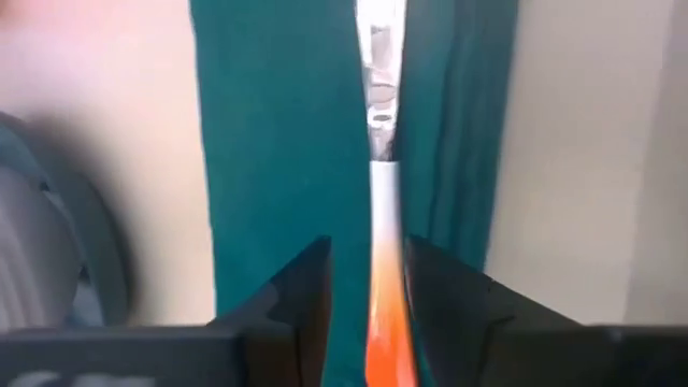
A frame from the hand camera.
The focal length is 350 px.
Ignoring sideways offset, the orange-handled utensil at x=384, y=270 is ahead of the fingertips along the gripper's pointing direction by 14 mm.
